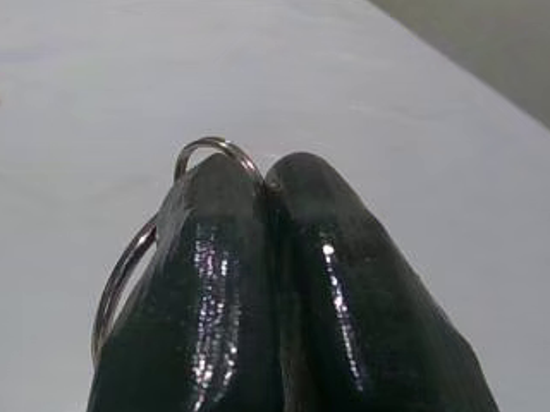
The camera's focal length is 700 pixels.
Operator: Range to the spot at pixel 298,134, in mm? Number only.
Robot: 442
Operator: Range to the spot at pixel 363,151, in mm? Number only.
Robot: 428
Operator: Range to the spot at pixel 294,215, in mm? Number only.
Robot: 79
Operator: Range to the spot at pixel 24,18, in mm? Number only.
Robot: 781
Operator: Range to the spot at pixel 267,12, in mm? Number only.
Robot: 804
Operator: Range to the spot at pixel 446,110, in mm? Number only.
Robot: 501
